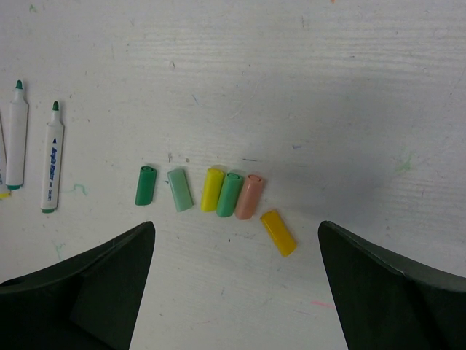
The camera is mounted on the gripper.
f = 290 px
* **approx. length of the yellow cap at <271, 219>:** 3.3 cm
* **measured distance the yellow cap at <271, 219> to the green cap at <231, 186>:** 3.5 cm
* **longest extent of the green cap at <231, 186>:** 3.2 cm
